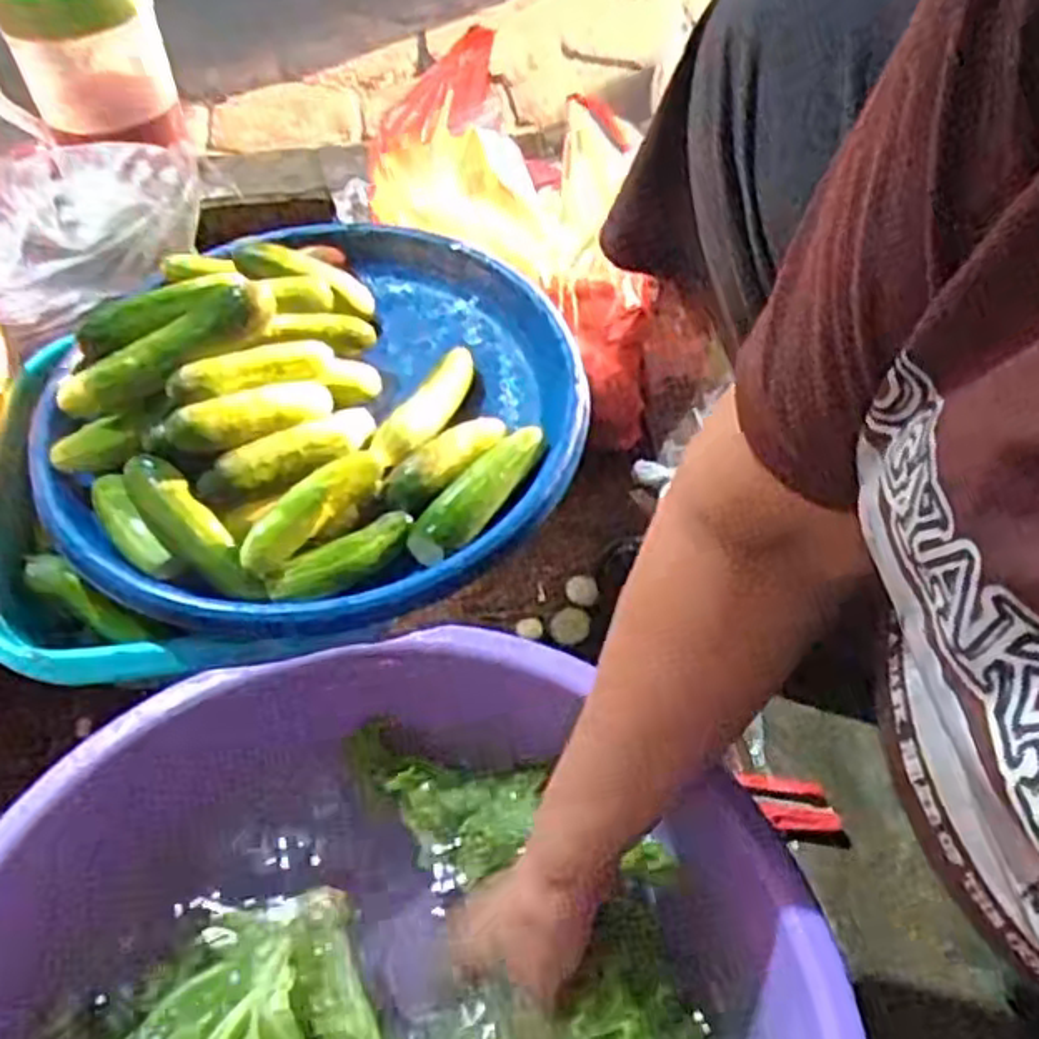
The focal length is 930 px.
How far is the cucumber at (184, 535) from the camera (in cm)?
57.1
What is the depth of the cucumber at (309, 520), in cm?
58.1
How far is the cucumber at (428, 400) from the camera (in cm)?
66.5
